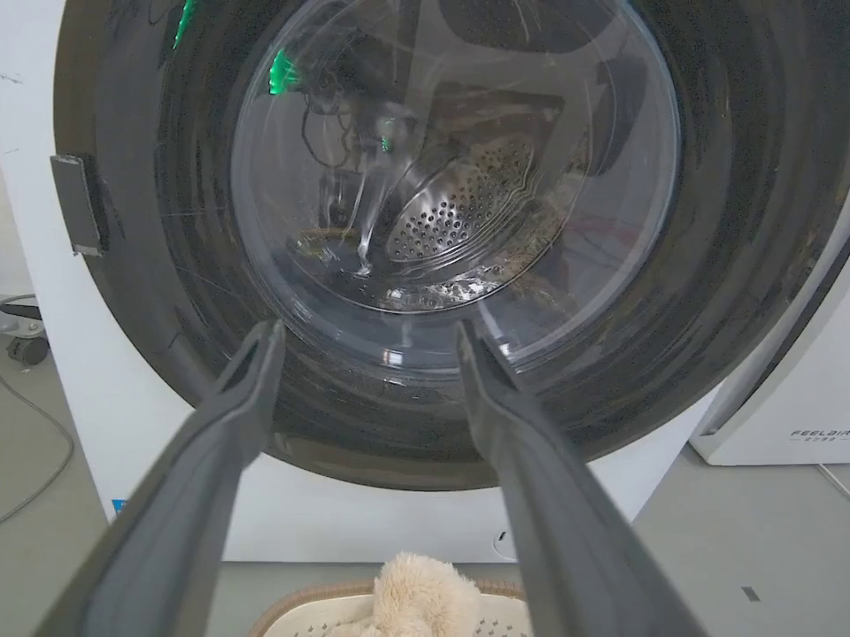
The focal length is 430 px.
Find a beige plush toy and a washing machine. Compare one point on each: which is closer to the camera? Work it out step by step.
Beige plush toy: at (427, 598), depth ≈ 35.5 cm
Washing machine: at (202, 113), depth ≈ 26.8 cm
Comparison: 26.8 < 35.5
Closer: washing machine
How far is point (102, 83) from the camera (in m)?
0.24
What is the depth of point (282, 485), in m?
0.44
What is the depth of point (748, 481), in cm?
72.6
